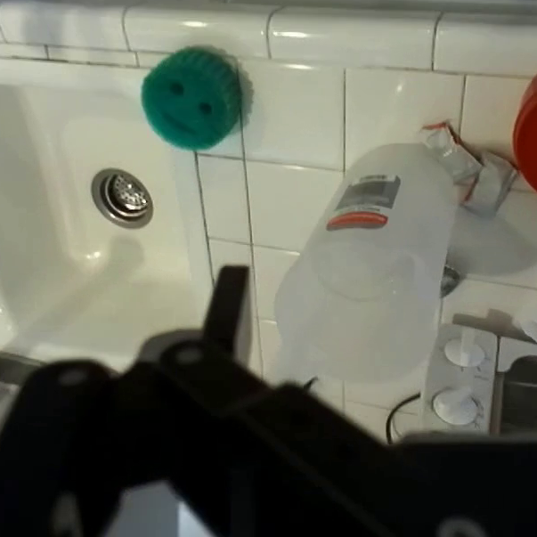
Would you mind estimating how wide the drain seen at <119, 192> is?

11.2 centimeters

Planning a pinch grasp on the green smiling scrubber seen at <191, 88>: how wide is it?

10.3 centimeters

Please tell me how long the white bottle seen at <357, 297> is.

22.4 centimeters

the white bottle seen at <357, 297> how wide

10.6 centimeters

